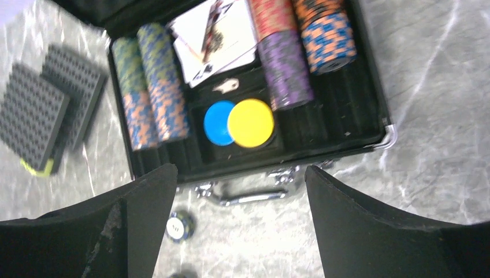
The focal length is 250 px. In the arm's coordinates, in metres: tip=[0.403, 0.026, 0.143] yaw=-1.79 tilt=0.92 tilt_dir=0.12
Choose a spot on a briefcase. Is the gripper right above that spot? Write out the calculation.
Briefcase: at (352, 110)
Spot straight below the gripper: (285, 155)
Gap right in the image ≈ 0.058 m
Gap up in the image ≈ 0.043 m
Image right, in the arm's axes = (cos(yaw), sin(yaw)) = (cos(-1.79), sin(-1.79)) = (-0.217, -0.976)
Image up, in the arm's axes = (-sin(yaw), cos(yaw)) = (0.976, -0.217)
Move = gap right * image right + gap up * image up = 0.058 * (-0.217, -0.976) + 0.043 * (0.976, -0.217) = (0.029, -0.066) m
Target = tip + move = (0.403, 0.026) + (0.029, -0.066) = (0.432, -0.040) m
Distance to move = sqrt(0.029^2 + (-0.066)^2) = 0.072 m
Lined up (within 0.02 m)? 0.072 >= 0.02, so no
